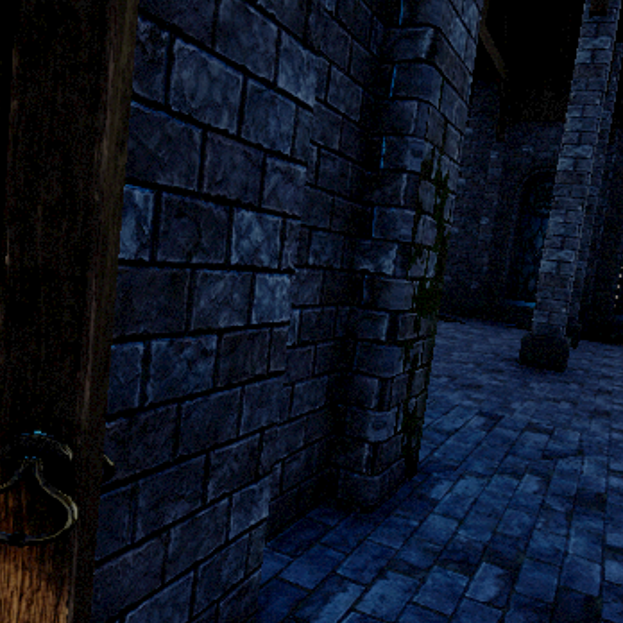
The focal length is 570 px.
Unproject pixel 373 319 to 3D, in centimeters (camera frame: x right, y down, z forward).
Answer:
(35, 5, 313)

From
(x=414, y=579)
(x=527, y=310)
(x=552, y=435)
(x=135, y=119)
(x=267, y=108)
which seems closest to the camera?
(x=135, y=119)

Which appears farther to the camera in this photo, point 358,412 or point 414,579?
point 358,412

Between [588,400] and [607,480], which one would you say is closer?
[607,480]

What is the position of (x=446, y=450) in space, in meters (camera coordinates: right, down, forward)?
(1.10, 1.12, 4.51)

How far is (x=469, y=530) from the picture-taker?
311cm

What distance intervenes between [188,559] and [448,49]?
2.82 metres

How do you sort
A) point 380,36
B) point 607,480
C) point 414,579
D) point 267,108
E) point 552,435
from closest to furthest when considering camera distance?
point 267,108 → point 414,579 → point 380,36 → point 607,480 → point 552,435

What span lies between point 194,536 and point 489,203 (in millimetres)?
16525

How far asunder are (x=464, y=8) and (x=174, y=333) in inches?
109

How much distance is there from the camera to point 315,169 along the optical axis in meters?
2.66

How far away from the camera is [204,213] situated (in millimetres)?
1602

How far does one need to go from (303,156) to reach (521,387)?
20.3 feet

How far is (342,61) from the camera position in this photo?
107 inches

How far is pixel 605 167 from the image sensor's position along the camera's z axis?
1521 centimetres

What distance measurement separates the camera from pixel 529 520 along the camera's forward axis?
3319 mm

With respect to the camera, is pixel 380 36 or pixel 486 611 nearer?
pixel 486 611

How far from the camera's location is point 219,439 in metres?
1.82

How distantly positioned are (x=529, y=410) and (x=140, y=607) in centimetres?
529

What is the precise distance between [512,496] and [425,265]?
1.65 m

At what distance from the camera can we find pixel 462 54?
11.0ft

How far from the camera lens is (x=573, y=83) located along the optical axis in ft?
28.6

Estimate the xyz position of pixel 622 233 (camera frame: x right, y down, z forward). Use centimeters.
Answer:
(849, -211, 1498)
